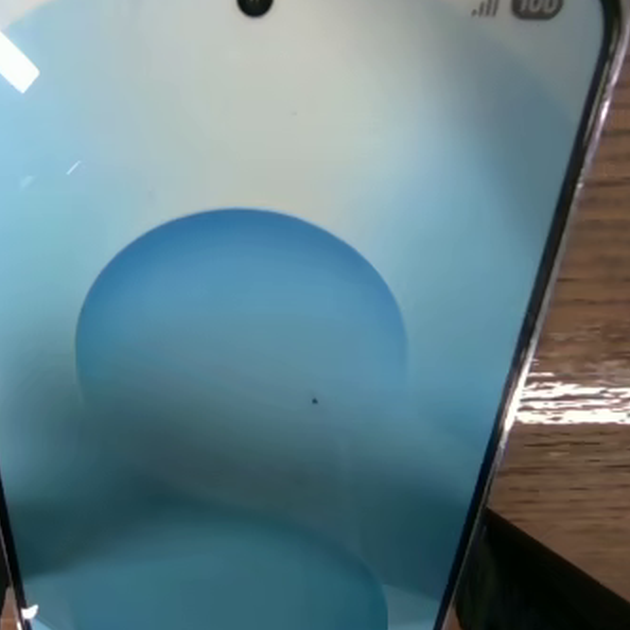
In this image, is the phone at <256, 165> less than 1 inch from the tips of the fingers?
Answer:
No.
